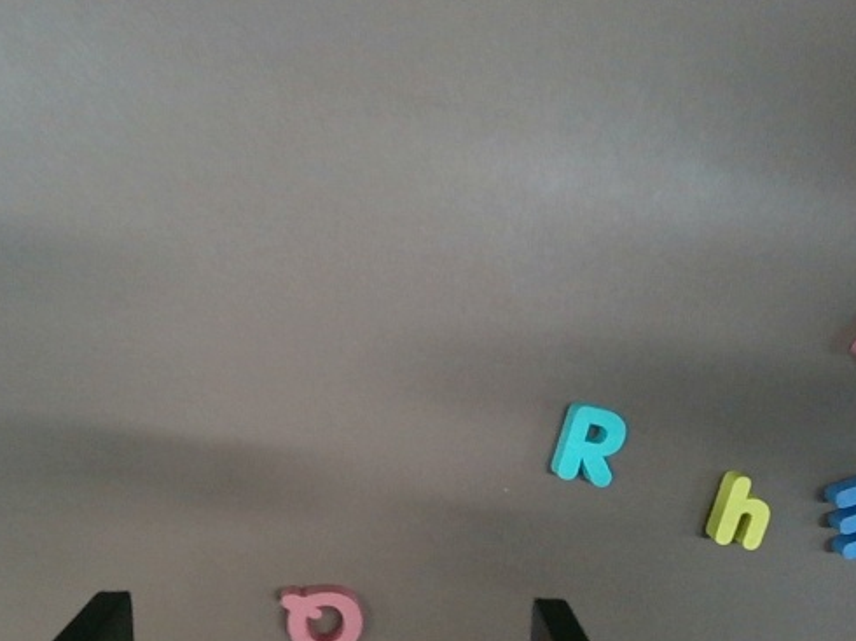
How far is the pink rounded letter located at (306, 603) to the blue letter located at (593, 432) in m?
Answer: 0.146
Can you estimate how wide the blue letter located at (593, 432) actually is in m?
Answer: 0.025
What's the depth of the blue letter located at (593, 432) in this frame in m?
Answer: 0.297
